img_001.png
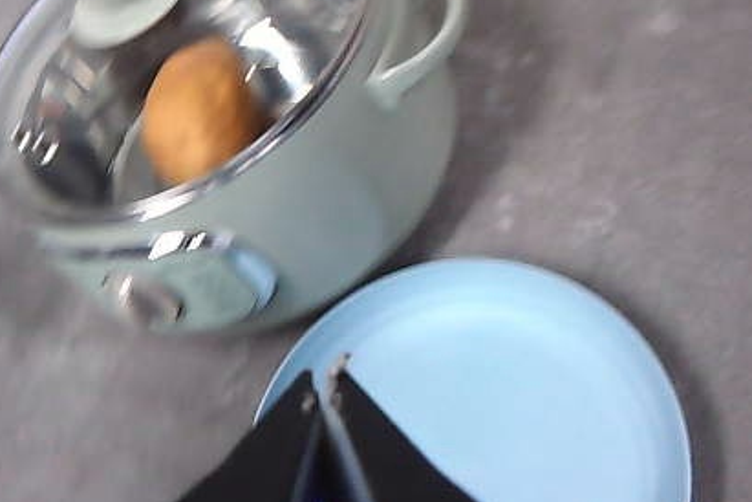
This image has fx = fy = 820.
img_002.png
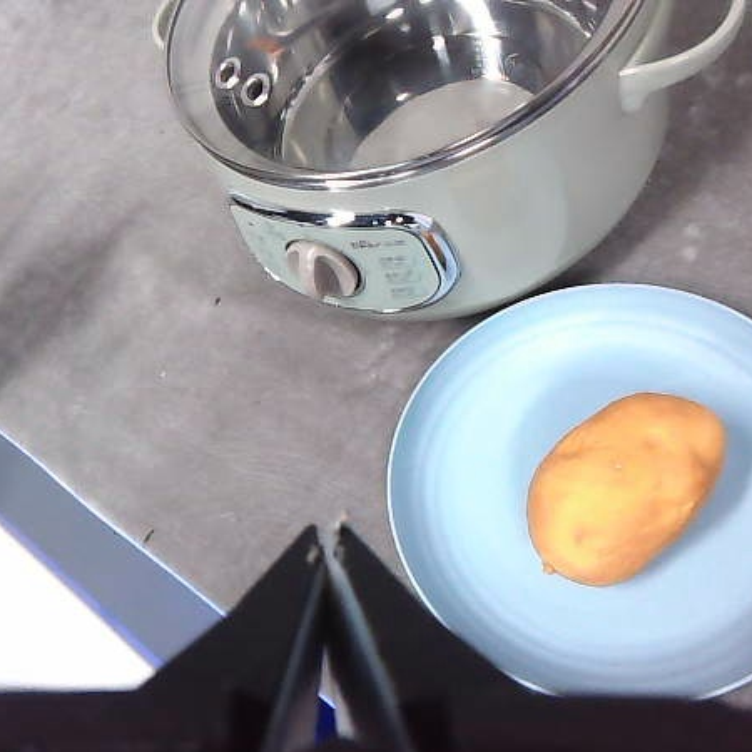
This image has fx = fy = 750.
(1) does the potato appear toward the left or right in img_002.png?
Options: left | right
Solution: right
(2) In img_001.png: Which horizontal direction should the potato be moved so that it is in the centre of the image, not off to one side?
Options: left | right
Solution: right
